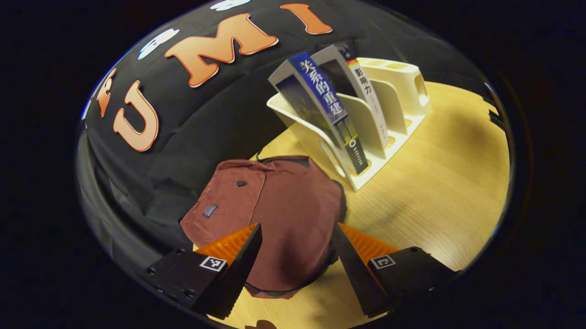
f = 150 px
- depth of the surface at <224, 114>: 44.4 cm.
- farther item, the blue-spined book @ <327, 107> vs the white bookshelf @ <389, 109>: The white bookshelf.
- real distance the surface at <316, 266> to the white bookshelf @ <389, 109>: 34.7 cm.
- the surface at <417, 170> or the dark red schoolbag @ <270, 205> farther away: The dark red schoolbag @ <270, 205>.
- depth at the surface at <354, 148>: 23.1 cm.
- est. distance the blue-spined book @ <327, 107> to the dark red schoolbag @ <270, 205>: 21.4 cm.
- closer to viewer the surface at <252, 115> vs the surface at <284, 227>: The surface at <284, 227>.
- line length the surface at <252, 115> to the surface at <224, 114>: 10.5 cm.
